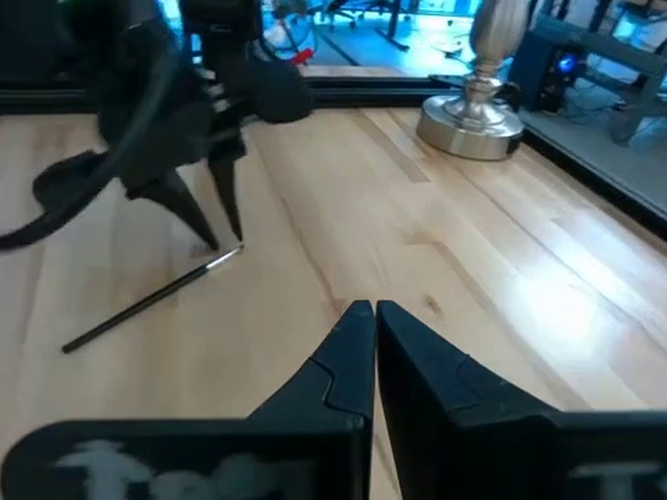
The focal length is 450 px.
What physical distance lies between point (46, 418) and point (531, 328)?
30.2 cm

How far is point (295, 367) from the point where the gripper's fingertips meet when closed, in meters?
0.174

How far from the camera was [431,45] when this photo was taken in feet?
14.157

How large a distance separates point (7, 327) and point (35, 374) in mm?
44

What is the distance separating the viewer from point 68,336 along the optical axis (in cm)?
27.0

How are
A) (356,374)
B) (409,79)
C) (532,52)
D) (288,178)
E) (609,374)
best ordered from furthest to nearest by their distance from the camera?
(532,52)
(409,79)
(288,178)
(609,374)
(356,374)

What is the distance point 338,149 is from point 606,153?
286.7 cm

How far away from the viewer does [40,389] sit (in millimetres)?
242

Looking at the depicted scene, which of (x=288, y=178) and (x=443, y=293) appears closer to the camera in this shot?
(x=443, y=293)

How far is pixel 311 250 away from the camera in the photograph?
36.1cm

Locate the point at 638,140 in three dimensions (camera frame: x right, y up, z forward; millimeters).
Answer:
(2071, 739, 2997)

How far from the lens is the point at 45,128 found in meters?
0.474

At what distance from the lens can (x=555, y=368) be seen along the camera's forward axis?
0.955ft

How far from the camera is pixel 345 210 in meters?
0.413

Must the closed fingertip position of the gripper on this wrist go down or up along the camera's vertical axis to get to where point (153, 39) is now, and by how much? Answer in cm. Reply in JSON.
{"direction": "up", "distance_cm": 13.5}

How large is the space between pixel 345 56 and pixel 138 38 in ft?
12.208

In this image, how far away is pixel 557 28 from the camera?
3.214 metres

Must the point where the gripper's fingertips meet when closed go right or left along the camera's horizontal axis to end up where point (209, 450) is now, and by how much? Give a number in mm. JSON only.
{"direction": "left", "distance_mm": 21}

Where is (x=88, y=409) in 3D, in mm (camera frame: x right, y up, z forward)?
(-128, -83, 236)

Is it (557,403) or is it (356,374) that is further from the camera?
(557,403)

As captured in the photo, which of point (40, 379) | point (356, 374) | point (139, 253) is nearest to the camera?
point (356, 374)

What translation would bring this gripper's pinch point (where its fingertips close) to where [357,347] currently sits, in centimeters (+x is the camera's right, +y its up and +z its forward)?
(-0.8, 0.0, -3.1)

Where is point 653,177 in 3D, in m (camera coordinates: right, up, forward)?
(1.873, 0.426, 2.581)

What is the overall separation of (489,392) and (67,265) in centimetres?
32.9

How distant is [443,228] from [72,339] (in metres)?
0.299

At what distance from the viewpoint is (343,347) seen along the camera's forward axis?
0.258 feet
